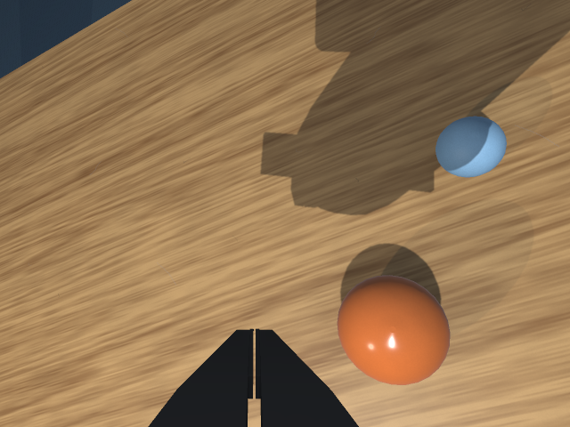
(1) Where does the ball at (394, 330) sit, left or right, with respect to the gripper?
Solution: Right
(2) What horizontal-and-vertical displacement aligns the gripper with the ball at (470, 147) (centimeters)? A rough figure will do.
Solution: Right 14 centimeters; up 8 centimeters
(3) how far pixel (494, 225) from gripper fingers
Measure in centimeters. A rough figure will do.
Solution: 21 centimeters
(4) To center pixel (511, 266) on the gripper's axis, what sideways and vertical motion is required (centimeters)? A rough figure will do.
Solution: Right 18 centimeters; up 0 centimeters
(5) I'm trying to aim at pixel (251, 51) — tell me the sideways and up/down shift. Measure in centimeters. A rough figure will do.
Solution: Left 0 centimeters; up 20 centimeters
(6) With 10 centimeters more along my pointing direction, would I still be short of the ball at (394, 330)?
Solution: No
